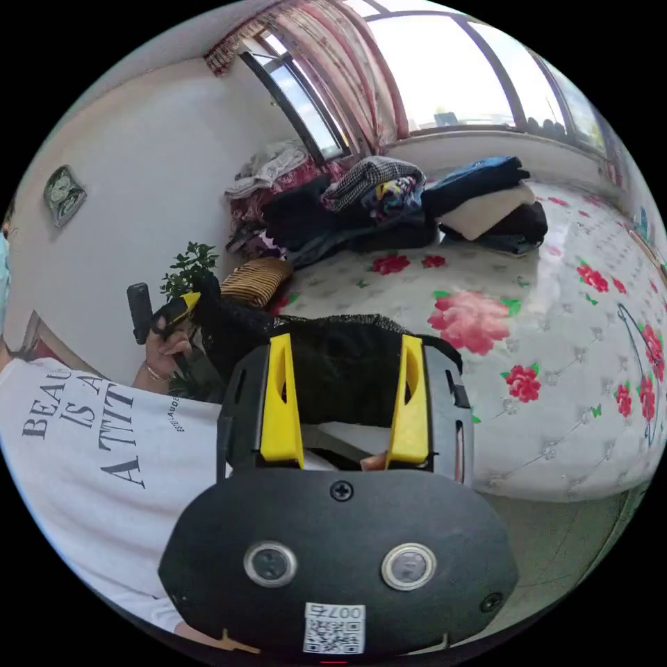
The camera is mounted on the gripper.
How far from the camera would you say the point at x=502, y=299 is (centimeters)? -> 44.0 cm
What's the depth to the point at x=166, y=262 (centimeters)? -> 105.5 cm
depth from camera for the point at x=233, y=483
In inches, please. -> 1.8 in
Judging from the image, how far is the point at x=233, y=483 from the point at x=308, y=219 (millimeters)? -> 1033 mm
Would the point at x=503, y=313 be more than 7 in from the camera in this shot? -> yes
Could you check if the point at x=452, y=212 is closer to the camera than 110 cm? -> yes
